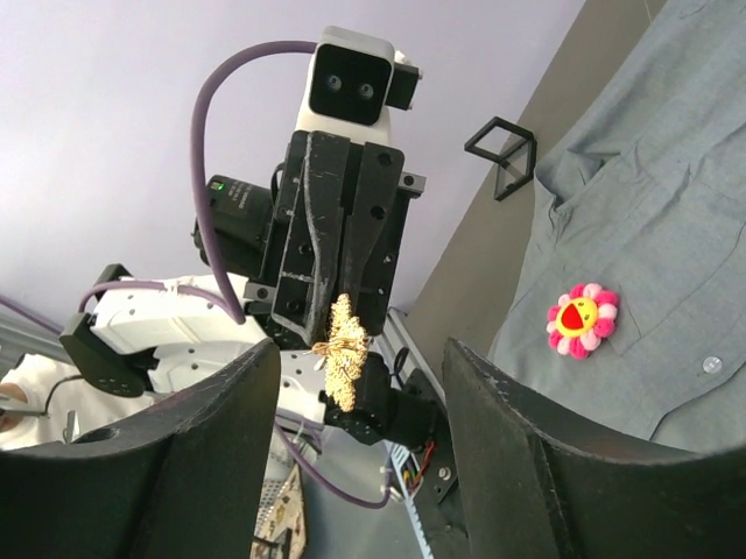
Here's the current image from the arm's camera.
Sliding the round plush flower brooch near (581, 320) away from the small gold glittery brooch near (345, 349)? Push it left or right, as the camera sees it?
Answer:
Right
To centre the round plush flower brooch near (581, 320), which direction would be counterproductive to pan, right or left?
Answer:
Left
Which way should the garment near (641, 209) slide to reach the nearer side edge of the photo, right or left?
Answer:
Right
